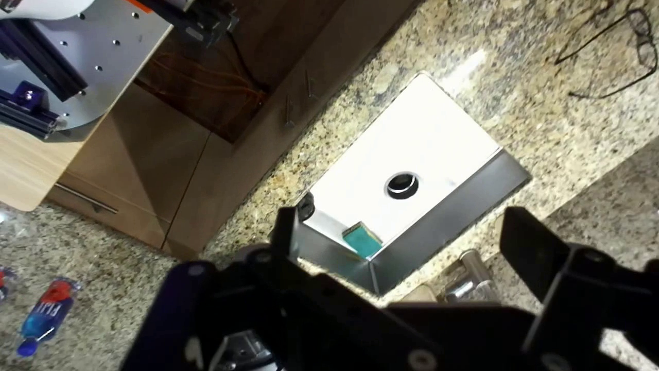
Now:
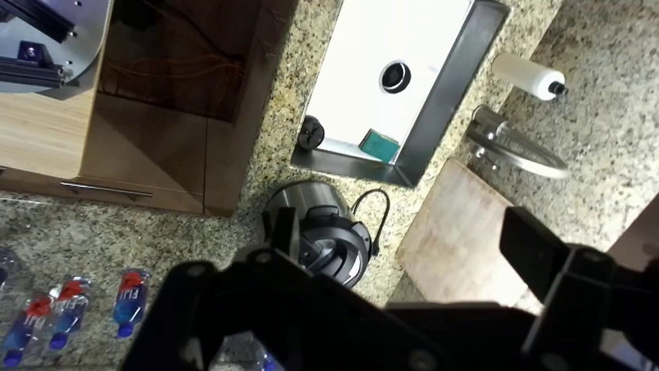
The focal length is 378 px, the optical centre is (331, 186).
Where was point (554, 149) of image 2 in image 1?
hidden
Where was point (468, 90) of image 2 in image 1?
[465, 232]
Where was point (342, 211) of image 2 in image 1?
hidden
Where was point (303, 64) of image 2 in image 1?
[315, 158]
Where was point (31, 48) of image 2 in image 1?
[30, 91]
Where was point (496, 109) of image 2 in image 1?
[485, 257]
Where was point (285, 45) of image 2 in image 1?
[305, 135]
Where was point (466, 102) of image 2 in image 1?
[459, 242]
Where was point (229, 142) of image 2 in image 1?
[222, 166]
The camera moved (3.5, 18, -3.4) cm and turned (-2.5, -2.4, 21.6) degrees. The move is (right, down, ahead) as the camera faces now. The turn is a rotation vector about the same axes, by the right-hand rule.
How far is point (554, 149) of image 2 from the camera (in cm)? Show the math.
In image 1: hidden, so can't triangulate
Depth ≈ 83.7 cm
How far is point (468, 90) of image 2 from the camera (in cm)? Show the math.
In image 1: (465, 232)
Lens distortion: small
Without the rotation = (465, 232) rotated by (2.5, 2.4, -21.6) degrees = (487, 160)
Shift in y = 160 − 90 = 70 px
Pixels from centre = 160 − 186 = -26 px
Depth = (focal length × move down − pixels from centre × move ahead) / shift = (378 × 18 − (-26) × (-3.4)) / 70 = (6804 − 88.4) / 70 = 6715.6 / 70 = 95.9 cm
